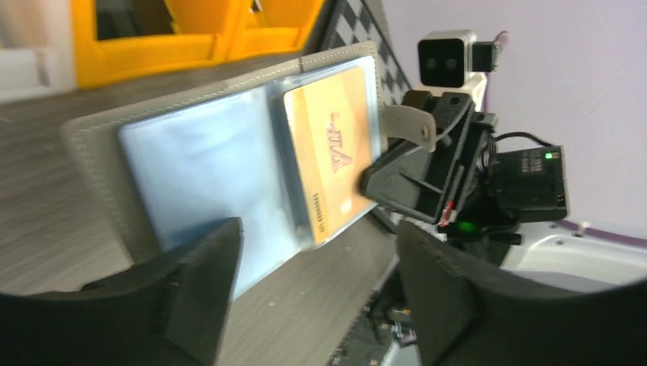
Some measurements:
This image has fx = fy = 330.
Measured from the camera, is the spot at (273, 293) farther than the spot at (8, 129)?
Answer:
Yes
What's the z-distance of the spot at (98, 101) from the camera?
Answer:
The camera is 9.3 in from the spot at (98, 101).
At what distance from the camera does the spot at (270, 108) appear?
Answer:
5.7 in or so.
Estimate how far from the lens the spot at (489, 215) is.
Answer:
Its depth is about 12.8 in.
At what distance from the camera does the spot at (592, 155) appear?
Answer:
23.7 in, roughly.
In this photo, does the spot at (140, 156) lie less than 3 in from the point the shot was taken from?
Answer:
No
